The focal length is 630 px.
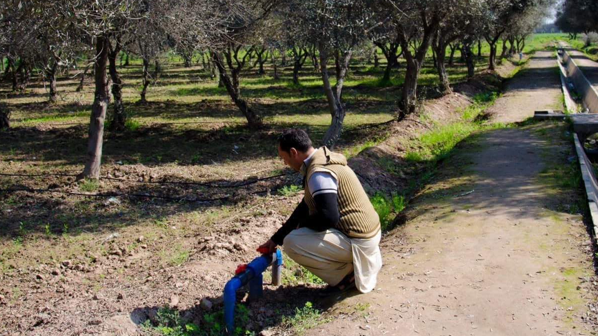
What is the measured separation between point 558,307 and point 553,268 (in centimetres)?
103

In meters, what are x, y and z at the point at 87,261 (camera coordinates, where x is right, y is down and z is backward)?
(-2.46, 1.08, -7.35)

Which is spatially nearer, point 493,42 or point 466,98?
point 466,98

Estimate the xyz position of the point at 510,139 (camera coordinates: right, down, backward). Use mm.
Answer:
(4826, -654, -14296)

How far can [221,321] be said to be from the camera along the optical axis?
18.7ft

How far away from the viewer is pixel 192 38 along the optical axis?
1141 centimetres

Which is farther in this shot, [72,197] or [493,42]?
[493,42]

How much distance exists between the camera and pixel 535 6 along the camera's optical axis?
3780 centimetres

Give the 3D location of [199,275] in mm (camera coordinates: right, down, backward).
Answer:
(-1003, 1087, -6388)

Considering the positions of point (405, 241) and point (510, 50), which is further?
point (510, 50)

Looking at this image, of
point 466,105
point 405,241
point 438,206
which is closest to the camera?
point 405,241

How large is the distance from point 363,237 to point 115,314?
227 cm

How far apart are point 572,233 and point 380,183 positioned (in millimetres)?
3754

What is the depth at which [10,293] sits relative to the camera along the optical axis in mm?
6467

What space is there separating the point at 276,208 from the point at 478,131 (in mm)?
8881

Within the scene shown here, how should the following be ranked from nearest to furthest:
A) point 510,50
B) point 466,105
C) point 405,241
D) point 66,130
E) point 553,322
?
1. point 553,322
2. point 405,241
3. point 66,130
4. point 466,105
5. point 510,50

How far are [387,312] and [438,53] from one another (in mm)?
20715

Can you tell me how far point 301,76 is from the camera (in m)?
38.2

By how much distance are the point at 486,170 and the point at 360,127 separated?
6.97m

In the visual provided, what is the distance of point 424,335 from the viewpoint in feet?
15.8

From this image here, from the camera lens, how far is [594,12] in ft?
103

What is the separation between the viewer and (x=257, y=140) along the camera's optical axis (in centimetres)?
1577

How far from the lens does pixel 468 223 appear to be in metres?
7.87
